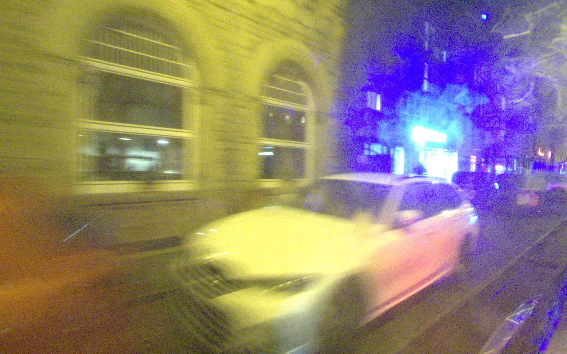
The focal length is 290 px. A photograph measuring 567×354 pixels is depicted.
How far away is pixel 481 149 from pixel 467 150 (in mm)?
6884

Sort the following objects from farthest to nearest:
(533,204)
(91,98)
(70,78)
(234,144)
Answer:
(533,204)
(234,144)
(91,98)
(70,78)

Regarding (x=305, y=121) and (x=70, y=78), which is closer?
(x=70, y=78)

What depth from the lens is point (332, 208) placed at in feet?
14.6

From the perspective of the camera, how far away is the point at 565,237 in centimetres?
702

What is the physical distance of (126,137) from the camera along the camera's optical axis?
501 centimetres

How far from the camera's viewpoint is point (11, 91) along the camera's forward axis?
3.77 meters

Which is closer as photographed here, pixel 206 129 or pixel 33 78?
pixel 33 78

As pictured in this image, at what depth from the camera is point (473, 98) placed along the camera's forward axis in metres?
27.2

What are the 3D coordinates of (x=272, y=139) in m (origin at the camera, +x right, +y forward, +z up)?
(-0.18, 7.02, 0.78)

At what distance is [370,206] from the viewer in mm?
4289

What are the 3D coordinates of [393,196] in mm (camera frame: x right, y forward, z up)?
(1234, 3184, -243)

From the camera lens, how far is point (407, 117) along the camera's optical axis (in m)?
19.5

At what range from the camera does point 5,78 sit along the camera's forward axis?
373cm

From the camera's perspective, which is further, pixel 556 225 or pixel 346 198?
pixel 556 225

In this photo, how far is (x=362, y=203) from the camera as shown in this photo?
4.43m

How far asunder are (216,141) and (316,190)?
249cm

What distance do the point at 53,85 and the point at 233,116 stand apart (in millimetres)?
2792

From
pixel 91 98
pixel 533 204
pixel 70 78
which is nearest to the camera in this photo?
pixel 70 78

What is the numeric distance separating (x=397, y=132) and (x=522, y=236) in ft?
41.6

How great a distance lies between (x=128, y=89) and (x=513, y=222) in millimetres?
10718

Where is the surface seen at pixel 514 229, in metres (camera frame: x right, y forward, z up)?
(6.20, 7.73, -1.41)

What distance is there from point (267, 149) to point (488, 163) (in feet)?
110
